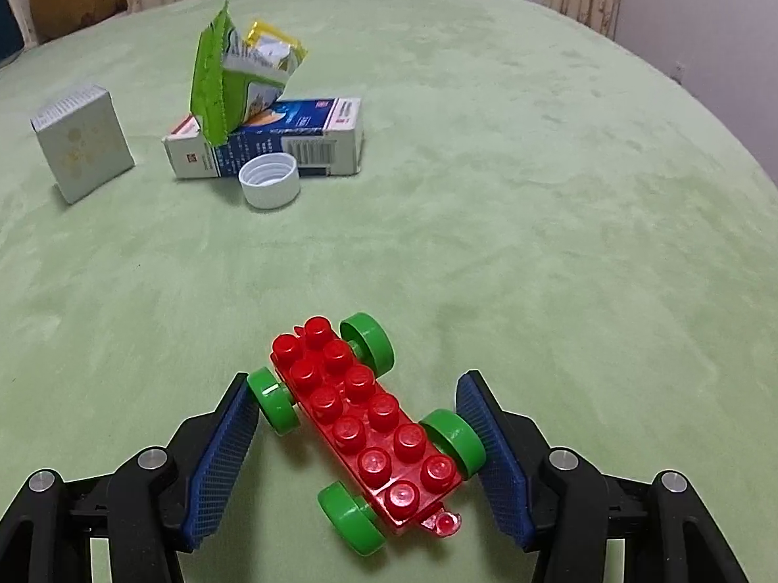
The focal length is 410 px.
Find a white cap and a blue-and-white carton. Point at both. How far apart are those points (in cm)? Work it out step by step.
White cap: pixel (270, 180), depth ~ 21.4 cm
Blue-and-white carton: pixel (292, 139), depth ~ 21.1 cm
Difference in the image plane ~ 2.5 cm
Depth difference = 21.4 - 21.1 = 0.3 cm
Distance = sqrt(difference in the image plane**2 + depth difference**2) = sqrt(2.5**2 + 0.3**2) = 2.5 cm
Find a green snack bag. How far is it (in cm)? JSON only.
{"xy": [219, 73], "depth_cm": 18.2}
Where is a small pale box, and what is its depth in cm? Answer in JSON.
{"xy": [85, 152], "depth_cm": 22.1}
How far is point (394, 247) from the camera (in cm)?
18.2
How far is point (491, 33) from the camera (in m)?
0.48
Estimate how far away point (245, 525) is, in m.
0.10
